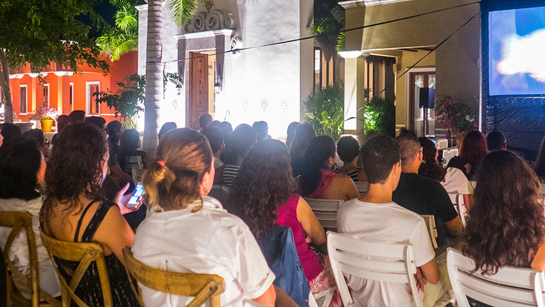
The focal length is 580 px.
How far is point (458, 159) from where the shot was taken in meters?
6.00

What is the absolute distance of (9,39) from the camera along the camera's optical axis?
13993 millimetres

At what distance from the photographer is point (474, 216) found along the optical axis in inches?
116

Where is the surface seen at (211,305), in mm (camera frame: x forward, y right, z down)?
(1972, -207, 507)

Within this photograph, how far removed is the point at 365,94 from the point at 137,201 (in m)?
13.4

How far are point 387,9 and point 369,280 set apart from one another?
42.0 feet

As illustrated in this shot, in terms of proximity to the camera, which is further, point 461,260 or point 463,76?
point 463,76

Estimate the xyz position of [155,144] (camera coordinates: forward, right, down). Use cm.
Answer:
(956, -194, -16)

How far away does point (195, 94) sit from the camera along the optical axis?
19.5m

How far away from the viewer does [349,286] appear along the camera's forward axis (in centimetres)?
347

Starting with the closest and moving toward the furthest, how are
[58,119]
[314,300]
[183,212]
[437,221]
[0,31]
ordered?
1. [183,212]
2. [314,300]
3. [437,221]
4. [58,119]
5. [0,31]

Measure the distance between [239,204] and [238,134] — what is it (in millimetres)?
2532

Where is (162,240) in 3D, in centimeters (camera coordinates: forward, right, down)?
(217, -41, 32)

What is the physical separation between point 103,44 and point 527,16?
1780 centimetres

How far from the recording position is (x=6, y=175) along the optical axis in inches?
124

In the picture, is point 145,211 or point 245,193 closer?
point 245,193

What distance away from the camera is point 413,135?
4534 mm

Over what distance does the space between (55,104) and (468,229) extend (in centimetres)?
2822

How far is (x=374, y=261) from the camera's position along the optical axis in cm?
314

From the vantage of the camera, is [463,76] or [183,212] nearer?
[183,212]

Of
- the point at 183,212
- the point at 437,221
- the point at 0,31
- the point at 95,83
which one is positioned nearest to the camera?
the point at 183,212

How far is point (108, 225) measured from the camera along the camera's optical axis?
280 cm

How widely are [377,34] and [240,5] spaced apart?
502 centimetres
